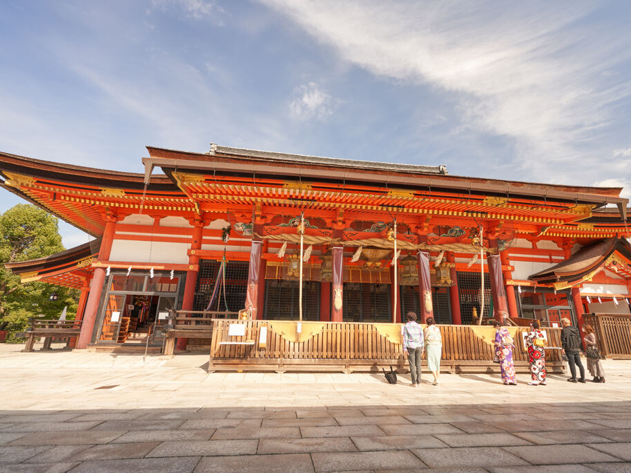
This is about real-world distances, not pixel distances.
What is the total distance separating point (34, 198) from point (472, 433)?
15.2 meters

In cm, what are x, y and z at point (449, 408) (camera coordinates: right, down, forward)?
(200, 258, 450)

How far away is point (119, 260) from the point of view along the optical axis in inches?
487

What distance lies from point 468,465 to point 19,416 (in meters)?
5.15

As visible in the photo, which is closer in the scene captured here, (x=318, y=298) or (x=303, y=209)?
(x=303, y=209)

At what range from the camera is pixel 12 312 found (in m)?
20.9

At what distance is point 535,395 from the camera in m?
5.87

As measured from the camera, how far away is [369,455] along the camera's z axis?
8.56 ft

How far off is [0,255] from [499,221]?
2994 cm

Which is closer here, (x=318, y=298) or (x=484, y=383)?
(x=484, y=383)

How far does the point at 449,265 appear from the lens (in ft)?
43.1

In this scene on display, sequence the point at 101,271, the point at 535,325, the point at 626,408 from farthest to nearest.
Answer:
the point at 101,271 → the point at 535,325 → the point at 626,408

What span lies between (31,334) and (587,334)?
18.8m

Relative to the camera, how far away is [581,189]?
12558 mm

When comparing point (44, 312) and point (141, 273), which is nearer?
point (141, 273)

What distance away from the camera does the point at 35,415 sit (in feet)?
13.1

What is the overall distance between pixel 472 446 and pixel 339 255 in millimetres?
7596

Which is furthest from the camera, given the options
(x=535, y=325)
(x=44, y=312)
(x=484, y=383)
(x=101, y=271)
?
(x=44, y=312)

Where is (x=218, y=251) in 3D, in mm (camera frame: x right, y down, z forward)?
(-3970, 597, 12716)

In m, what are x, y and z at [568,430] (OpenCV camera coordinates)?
(2.90, 2.22, 3.39)

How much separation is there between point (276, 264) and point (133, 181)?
5960 millimetres

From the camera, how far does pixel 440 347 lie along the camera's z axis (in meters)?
7.20

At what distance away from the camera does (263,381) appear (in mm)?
7044
